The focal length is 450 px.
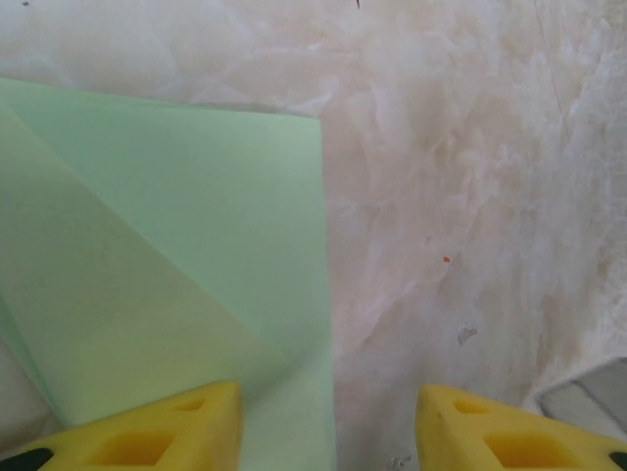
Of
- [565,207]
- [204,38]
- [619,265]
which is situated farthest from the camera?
[619,265]

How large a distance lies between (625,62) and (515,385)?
0.245 meters

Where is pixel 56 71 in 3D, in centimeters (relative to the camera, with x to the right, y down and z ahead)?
(-4.2, -2.7, 7.5)

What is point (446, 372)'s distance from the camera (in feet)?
0.520

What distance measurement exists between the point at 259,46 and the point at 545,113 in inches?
6.51

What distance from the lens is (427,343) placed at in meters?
0.149

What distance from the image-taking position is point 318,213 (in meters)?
0.115

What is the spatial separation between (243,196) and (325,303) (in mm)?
37

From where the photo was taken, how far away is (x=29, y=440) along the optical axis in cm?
7.4

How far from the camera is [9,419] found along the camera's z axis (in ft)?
0.236

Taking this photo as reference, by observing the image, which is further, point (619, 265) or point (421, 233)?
point (619, 265)

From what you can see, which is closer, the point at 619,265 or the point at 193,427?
the point at 193,427

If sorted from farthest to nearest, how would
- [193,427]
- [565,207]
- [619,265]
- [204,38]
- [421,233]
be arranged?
1. [619,265]
2. [565,207]
3. [421,233]
4. [204,38]
5. [193,427]

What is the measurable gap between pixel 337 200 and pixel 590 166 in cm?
21.0

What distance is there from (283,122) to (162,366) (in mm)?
59

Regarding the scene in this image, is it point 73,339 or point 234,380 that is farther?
point 234,380

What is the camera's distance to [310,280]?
113 millimetres

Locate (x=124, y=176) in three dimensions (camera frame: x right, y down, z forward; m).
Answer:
(-0.033, -0.010, 0.081)

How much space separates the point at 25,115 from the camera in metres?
0.071

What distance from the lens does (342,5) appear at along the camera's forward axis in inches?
4.67

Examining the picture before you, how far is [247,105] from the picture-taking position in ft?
0.329

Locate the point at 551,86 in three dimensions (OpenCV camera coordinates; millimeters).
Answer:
(115, -72, 215)
